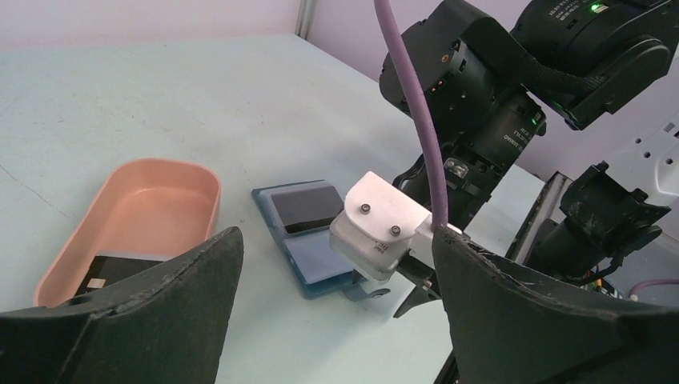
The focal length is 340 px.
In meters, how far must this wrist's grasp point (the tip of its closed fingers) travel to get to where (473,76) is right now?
0.118

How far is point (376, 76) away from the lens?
865 millimetres

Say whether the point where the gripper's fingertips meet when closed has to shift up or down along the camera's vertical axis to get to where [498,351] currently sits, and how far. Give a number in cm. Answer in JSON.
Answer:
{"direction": "down", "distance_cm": 2.3}

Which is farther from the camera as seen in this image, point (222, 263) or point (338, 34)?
point (338, 34)

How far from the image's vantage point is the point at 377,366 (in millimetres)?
299

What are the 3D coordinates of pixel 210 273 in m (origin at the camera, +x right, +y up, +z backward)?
(-0.043, -0.026, -0.111)

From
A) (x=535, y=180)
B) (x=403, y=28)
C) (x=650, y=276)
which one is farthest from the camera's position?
(x=403, y=28)

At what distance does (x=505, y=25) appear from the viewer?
0.655m

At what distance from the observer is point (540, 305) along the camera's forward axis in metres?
0.070

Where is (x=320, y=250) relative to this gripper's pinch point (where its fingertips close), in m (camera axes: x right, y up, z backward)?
(-0.020, -0.042, -0.217)

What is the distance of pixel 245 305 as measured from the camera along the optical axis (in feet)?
1.009

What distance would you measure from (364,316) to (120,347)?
28.8 cm

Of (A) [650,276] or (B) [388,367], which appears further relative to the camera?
(A) [650,276]

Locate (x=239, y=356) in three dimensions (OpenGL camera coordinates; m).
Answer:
(-0.081, -0.131, -0.274)

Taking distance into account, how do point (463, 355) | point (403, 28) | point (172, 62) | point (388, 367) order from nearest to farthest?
point (463, 355)
point (388, 367)
point (172, 62)
point (403, 28)

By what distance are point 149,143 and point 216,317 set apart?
385 millimetres

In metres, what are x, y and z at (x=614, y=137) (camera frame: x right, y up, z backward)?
(0.505, 0.104, -0.629)

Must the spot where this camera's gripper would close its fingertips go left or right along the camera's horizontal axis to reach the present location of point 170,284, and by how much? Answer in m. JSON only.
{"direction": "left", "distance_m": 0.042}

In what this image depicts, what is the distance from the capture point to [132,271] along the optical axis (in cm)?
29.6

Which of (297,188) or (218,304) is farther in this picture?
(297,188)

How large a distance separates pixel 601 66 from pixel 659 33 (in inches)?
1.28

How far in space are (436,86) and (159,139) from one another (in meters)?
0.384

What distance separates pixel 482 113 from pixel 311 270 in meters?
0.218

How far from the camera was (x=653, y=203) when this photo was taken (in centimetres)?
34.6

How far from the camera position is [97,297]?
76 mm

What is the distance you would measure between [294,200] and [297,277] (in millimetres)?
96

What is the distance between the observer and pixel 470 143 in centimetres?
22.6
